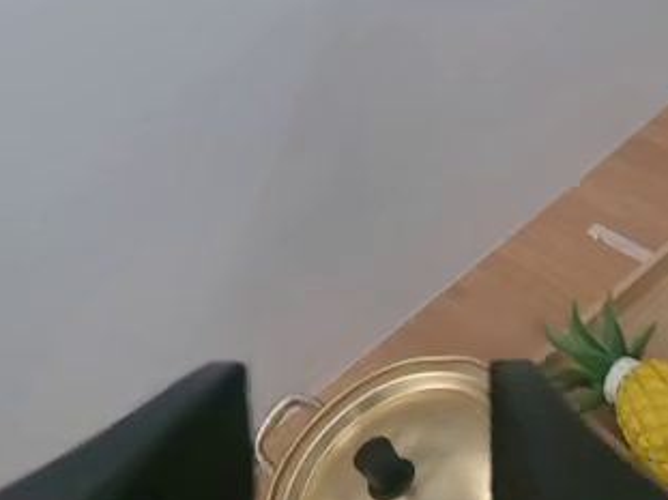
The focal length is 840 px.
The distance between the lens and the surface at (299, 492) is 20.2 inches.
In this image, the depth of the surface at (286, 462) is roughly 20.7 inches.
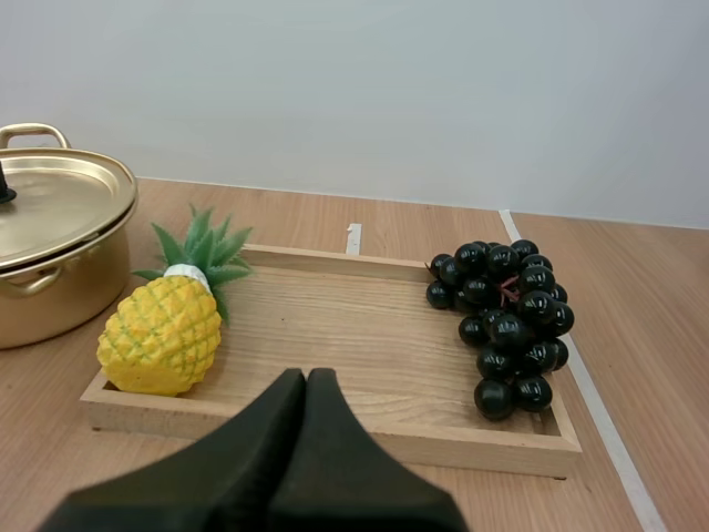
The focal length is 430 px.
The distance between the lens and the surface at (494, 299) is 11.3 inches.
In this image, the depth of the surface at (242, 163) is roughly 18.5 inches.
